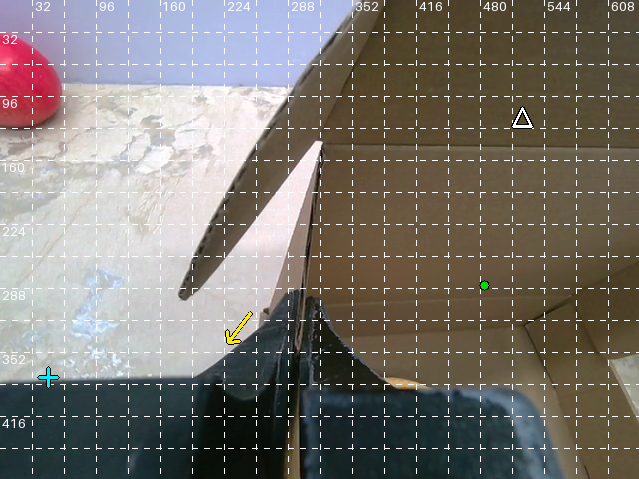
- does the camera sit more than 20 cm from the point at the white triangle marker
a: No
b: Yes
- a: No
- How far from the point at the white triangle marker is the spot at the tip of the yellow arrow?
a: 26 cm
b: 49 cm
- a: 26 cm
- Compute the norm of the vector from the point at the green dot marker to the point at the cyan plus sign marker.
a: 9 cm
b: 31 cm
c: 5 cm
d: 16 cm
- b: 31 cm
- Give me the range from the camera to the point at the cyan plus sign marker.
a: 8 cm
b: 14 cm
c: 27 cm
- c: 27 cm
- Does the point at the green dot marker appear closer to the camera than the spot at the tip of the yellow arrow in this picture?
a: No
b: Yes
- b: Yes
